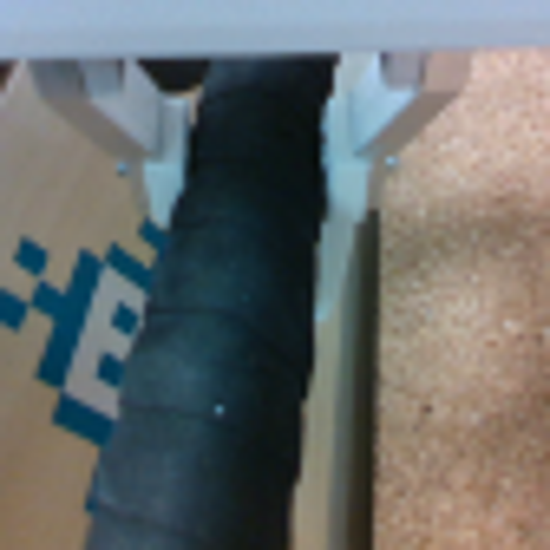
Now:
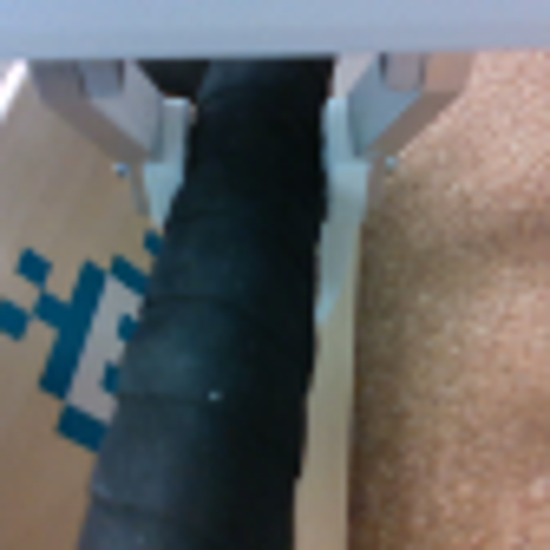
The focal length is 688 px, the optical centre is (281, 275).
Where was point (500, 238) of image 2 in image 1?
out of view
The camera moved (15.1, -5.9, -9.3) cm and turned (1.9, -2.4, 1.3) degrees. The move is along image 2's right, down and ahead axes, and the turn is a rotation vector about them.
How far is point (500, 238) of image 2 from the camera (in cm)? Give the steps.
In image 1: out of view, so can't triangulate
Estimated depth ≈ 27.5 cm
